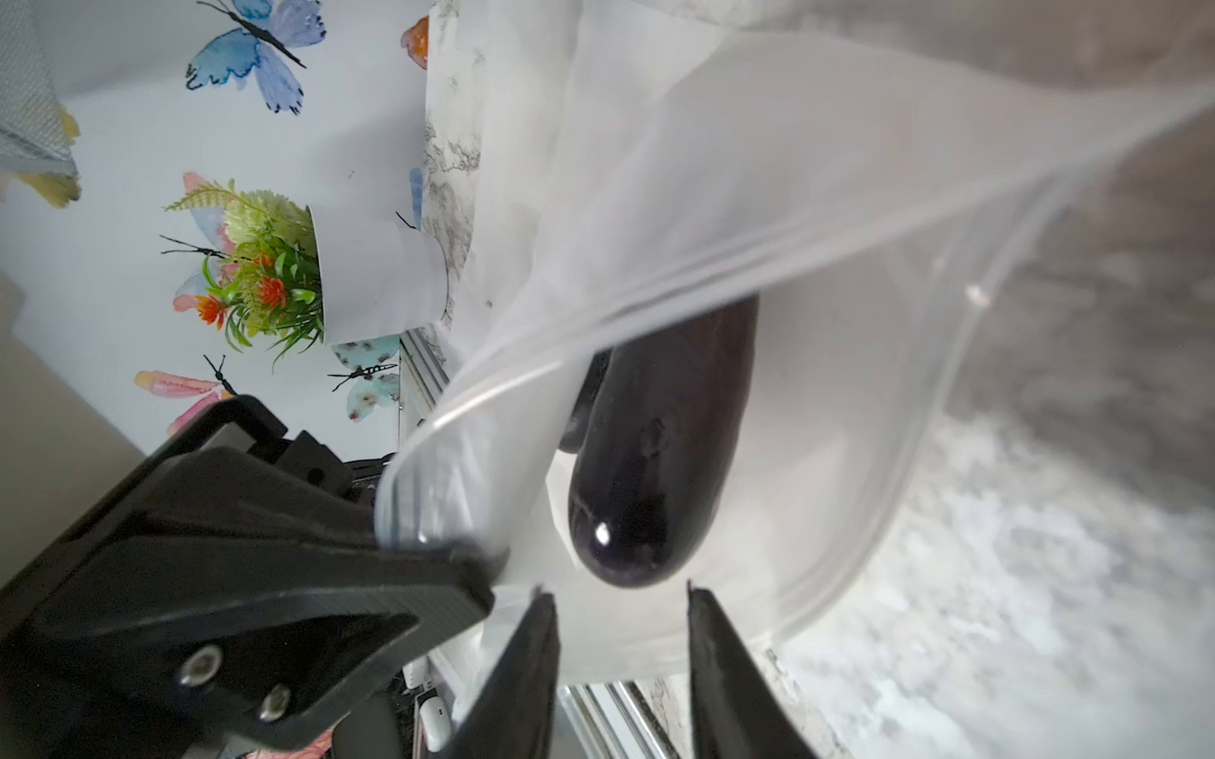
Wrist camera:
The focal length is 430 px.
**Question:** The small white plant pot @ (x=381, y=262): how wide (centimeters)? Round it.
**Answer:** around 11 cm

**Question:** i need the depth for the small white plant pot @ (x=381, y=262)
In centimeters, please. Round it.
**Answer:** around 41 cm

